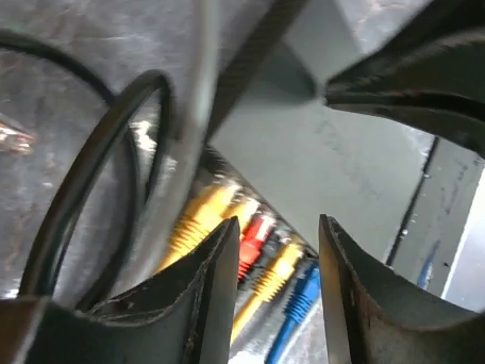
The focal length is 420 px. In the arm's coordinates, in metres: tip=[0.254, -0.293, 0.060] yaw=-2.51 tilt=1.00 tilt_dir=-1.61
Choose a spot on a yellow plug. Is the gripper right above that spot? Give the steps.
Yellow plug: pixel (202, 215)
Going straight down, the gripper lands at: (212, 207)
Gap right in the image ≈ -0.005 m
Gap up in the image ≈ -0.003 m
Image right, in the arm's axes = (cos(yaw), sin(yaw)) = (cos(-2.51), sin(-2.51)) = (-0.807, -0.590)
Image up, in the arm's axes = (-sin(yaw), cos(yaw)) = (0.590, -0.807)
Move = gap right × image right + gap up × image up = -0.005 × (-0.807, -0.590) + (-0.003) × (0.590, -0.807) = (0.002, 0.005) m
Goal = tip + move = (0.254, -0.293) + (0.002, 0.005) = (0.256, -0.288) m
Distance to move = √(0.002² + 0.005²) = 0.005 m
Lined up (within 0.02 m)? 0.005 < 0.02, so yes
